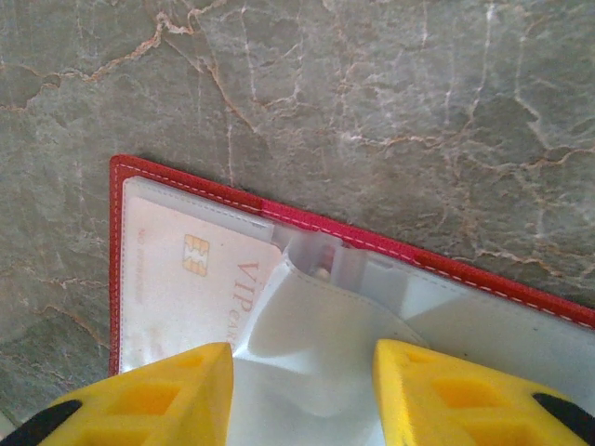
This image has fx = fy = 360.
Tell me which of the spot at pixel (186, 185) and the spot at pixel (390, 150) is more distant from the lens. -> spot at pixel (186, 185)
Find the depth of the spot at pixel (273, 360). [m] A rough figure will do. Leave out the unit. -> 0.10
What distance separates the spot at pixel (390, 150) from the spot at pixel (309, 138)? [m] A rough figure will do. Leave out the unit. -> 0.02
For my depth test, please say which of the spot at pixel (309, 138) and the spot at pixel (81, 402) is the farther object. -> spot at pixel (309, 138)
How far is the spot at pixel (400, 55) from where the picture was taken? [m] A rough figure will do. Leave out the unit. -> 0.08
